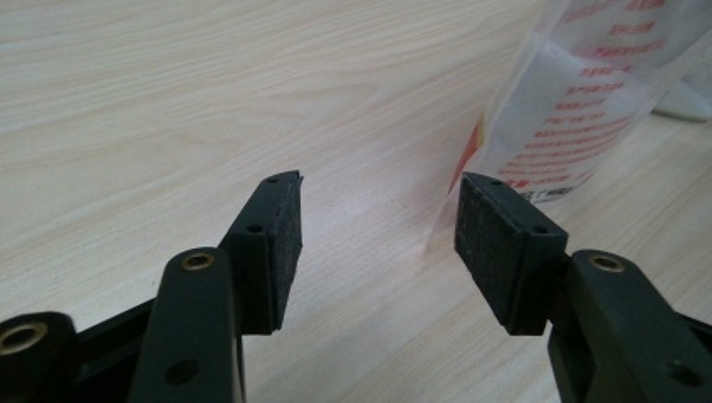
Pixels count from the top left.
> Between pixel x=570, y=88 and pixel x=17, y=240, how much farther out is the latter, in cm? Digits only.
4.4
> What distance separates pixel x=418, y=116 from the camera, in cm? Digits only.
22.0
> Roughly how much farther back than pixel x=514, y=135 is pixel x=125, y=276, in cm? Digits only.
2.7
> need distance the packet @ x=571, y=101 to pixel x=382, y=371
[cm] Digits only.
11.1
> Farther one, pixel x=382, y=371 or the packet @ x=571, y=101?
pixel x=382, y=371
